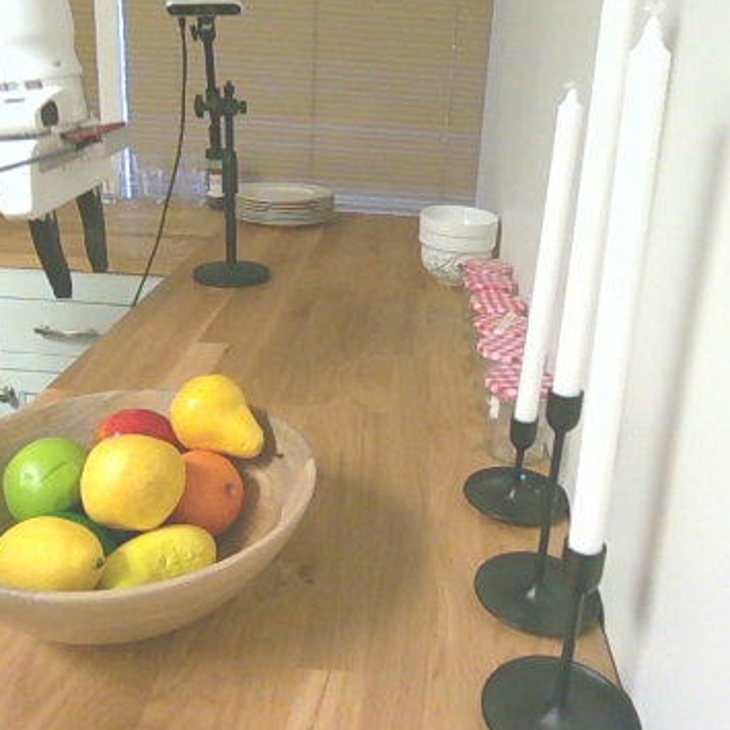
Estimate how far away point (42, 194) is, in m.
0.77
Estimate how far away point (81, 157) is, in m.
0.85
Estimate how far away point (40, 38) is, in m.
0.76
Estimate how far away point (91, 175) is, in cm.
86.9
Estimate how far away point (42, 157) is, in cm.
77.7
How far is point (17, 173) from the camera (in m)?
0.74
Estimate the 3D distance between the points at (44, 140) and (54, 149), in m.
0.04
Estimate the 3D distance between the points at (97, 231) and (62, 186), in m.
0.10
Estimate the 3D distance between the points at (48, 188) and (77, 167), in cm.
6.5
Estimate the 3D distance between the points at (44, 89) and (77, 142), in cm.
8.6
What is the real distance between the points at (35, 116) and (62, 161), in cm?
7.7
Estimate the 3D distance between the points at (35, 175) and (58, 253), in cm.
8.6
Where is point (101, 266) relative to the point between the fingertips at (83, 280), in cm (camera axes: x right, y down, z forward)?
0.9, -1.8, 3.5
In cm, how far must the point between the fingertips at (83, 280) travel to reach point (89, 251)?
4.6
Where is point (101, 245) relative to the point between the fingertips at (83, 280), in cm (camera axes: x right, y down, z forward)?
1.2, -4.0, 2.6
